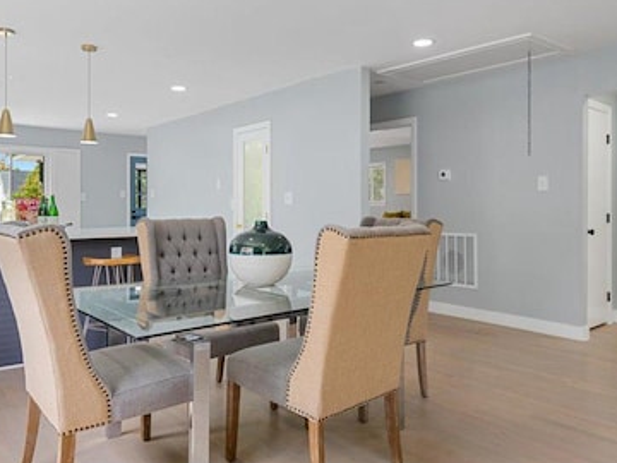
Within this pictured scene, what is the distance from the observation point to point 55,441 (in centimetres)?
251

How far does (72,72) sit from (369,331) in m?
4.20

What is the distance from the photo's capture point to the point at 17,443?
8.07ft

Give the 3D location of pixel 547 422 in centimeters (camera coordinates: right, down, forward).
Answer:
(121, 97, 290)

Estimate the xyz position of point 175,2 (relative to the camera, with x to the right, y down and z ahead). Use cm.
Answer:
(-81, -139, 316)

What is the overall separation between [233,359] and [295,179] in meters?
3.34

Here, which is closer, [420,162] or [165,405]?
[165,405]

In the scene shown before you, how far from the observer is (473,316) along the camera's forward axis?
5393 millimetres

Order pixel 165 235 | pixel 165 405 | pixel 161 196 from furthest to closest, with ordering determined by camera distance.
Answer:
pixel 161 196, pixel 165 235, pixel 165 405

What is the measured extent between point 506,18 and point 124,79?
349 centimetres

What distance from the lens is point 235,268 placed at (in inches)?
104

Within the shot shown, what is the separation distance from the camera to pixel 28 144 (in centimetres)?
817

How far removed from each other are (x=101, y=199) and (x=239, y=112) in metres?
4.05

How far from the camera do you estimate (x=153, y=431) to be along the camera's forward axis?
2688 mm

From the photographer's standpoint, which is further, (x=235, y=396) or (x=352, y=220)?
(x=352, y=220)

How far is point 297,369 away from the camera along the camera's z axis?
6.65 feet

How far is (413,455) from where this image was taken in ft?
8.18

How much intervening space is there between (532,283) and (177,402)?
3794 millimetres

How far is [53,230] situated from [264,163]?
169 inches

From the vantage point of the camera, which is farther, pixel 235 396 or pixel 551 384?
pixel 551 384

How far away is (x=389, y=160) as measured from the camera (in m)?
9.81

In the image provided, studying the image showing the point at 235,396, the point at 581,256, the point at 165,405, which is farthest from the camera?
the point at 581,256

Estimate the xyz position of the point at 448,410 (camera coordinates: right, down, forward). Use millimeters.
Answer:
(748, 966, 3035)
